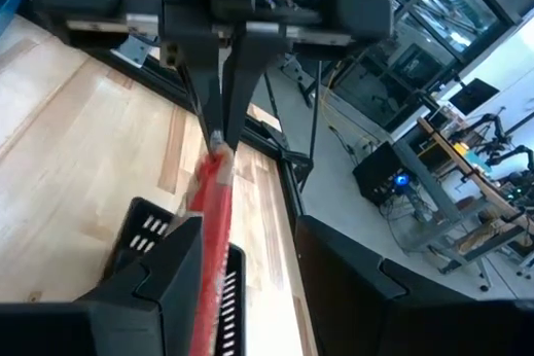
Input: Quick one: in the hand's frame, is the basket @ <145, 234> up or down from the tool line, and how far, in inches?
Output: down 3.6
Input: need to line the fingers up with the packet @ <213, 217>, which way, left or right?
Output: left
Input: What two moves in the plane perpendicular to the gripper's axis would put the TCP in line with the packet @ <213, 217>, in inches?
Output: left 0.7, then down 0.8
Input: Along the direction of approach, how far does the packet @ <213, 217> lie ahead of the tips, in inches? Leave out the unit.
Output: 2.1
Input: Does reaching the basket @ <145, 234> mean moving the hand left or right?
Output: left
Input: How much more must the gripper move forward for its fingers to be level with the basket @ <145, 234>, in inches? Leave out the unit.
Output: 6.4
